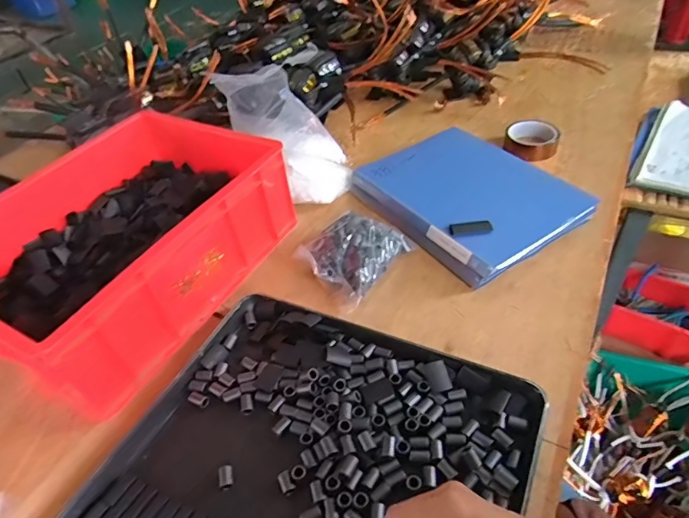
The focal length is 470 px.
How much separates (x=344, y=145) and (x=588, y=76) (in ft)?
1.82

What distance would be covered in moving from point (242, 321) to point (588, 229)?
1.649ft

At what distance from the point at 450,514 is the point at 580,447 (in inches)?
35.51

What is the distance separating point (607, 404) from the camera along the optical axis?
106.4cm

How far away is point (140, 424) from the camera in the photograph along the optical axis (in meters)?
0.52

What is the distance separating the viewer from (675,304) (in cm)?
114.6

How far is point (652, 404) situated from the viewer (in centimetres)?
105.7

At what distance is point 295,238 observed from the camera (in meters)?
0.74

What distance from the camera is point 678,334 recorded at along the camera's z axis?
1063 millimetres

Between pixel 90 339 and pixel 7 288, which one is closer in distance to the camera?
pixel 90 339

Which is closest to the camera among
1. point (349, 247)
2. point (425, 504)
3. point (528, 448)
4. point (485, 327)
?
point (425, 504)

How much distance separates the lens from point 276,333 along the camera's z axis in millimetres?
592

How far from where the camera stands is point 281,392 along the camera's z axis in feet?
1.75

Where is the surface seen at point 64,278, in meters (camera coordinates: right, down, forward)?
(-0.389, 0.027, 0.668)

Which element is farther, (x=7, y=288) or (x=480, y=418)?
(x=7, y=288)

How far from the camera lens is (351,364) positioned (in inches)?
21.51

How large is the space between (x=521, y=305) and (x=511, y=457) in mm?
207

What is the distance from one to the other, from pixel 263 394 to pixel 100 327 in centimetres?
18.7

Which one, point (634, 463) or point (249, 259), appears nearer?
point (249, 259)

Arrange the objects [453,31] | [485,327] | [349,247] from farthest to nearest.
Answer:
[453,31], [349,247], [485,327]

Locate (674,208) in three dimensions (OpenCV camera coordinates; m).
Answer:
(0.566, -0.087, 0.797)

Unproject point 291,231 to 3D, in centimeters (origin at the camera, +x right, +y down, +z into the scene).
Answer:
(-8.3, -4.3, 75.1)

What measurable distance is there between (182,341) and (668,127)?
97.5cm
